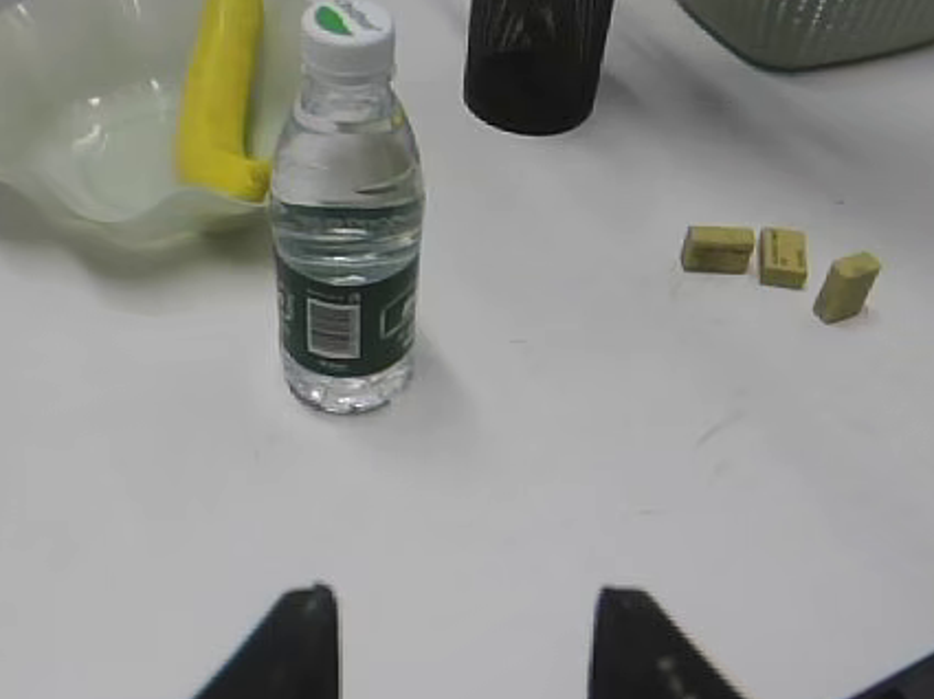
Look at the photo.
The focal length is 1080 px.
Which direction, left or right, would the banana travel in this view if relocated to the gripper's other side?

right

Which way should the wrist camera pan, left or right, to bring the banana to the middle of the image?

left

